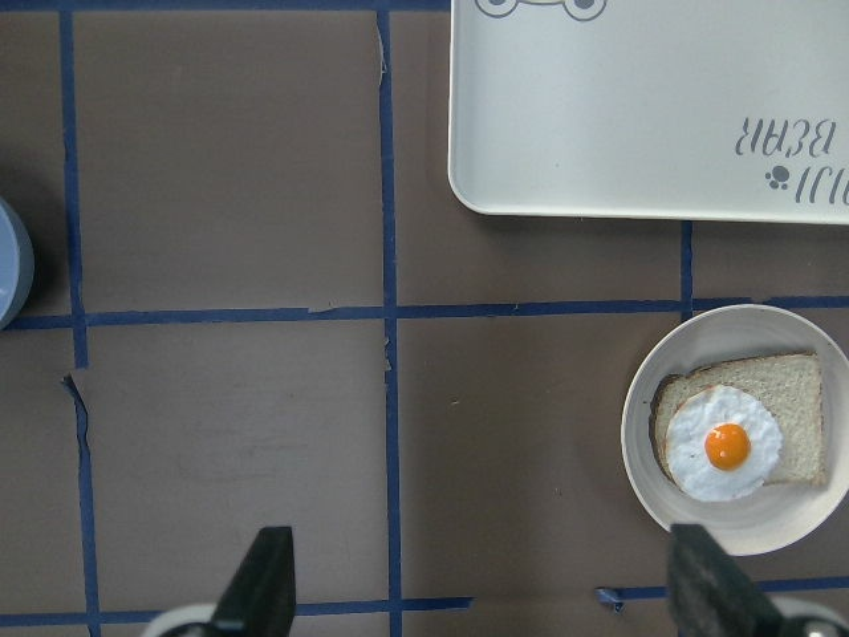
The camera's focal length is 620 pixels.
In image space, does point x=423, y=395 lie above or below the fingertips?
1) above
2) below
1
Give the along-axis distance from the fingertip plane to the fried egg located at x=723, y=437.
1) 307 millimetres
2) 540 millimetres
1
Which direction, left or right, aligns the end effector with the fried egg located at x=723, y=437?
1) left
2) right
2
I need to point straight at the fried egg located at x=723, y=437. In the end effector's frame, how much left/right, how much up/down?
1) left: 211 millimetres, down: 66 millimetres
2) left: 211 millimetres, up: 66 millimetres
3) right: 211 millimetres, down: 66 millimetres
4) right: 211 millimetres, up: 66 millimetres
3
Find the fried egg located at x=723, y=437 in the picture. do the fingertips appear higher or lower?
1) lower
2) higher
1
